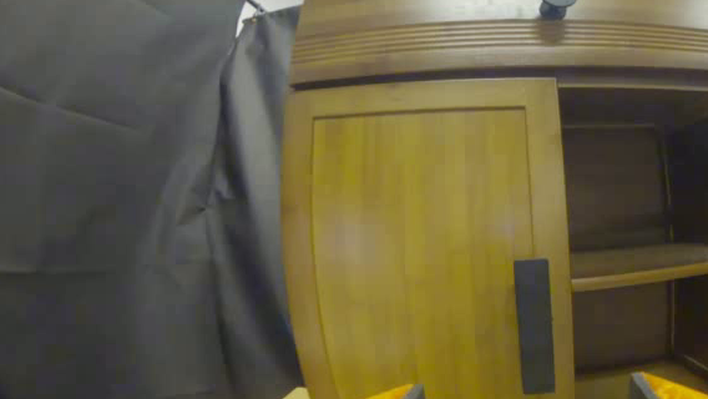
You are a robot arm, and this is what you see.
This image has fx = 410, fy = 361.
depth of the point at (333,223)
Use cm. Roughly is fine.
29
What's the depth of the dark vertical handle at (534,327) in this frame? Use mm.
243
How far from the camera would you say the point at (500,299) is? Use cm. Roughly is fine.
26
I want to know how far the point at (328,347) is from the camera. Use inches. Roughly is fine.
11
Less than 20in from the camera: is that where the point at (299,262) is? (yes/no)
yes
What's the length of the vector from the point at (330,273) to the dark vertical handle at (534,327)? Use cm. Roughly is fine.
15
